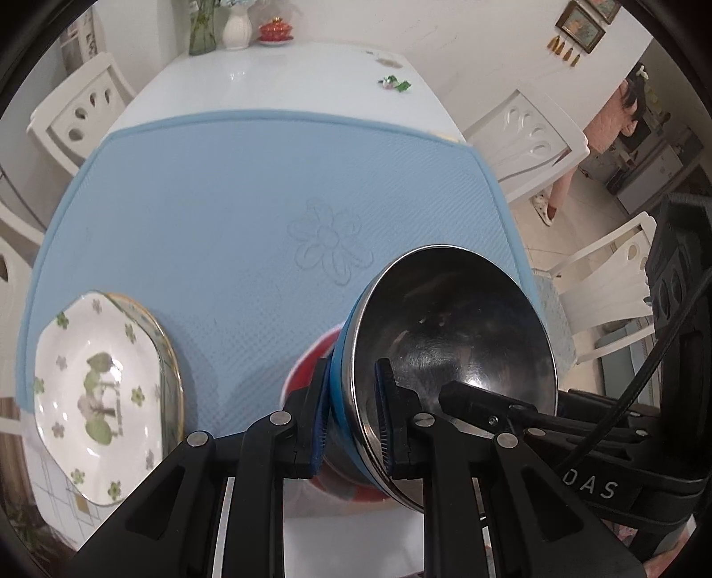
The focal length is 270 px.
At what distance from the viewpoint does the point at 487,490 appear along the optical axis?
0.191 ft

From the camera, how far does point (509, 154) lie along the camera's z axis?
24.61 inches

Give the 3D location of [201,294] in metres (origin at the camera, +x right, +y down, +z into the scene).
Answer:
(-0.150, -0.003, 0.242)

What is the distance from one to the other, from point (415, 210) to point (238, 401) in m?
0.30

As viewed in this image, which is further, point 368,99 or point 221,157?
point 368,99

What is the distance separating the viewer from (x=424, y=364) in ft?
0.49

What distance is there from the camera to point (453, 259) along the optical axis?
0.428 feet

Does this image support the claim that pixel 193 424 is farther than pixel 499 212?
No

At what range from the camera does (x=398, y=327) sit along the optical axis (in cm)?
14.3

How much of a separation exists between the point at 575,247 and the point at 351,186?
2.42 metres

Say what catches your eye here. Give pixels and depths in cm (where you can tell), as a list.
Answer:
- steel bowl (450, 329): 15.1 cm
- white table (285, 84): 43.3 cm
- red lidded cup (276, 31)
- green wrapper (394, 83): 50.7 cm
- blue mat (222, 200): 28.6 cm
- person (623, 116)

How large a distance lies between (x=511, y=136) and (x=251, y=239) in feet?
2.60

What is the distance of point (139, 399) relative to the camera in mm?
166

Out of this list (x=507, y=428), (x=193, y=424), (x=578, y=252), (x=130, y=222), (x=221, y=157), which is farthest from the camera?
(x=578, y=252)

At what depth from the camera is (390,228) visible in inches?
12.56

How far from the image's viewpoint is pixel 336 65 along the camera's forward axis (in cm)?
52.3

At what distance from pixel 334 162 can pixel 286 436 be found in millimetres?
354

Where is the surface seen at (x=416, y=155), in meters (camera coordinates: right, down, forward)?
(0.100, -0.225, 0.386)
